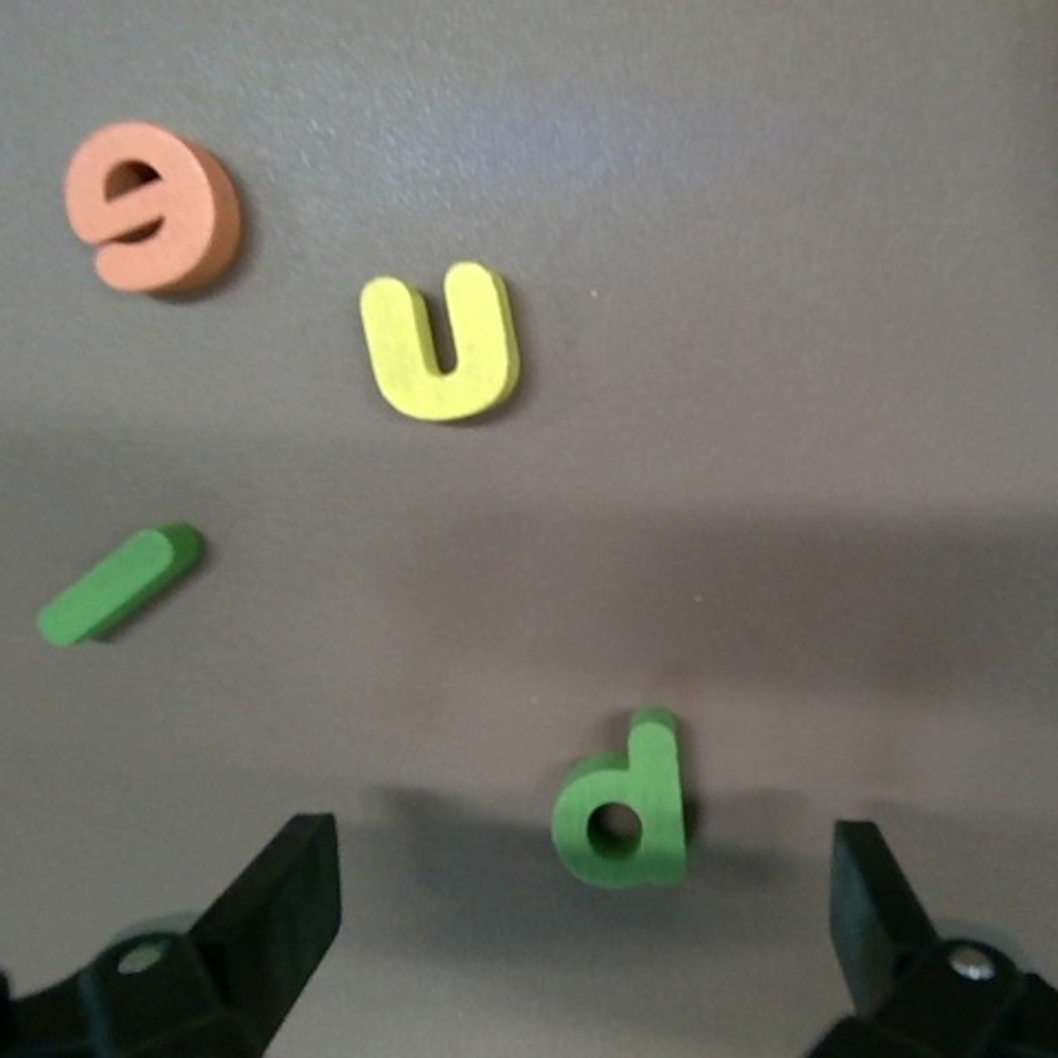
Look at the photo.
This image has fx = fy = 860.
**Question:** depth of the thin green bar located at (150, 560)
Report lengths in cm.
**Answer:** 15.2 cm

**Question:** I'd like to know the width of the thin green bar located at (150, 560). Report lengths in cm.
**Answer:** 1.0 cm

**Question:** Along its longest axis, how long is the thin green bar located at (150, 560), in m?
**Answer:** 0.034 m

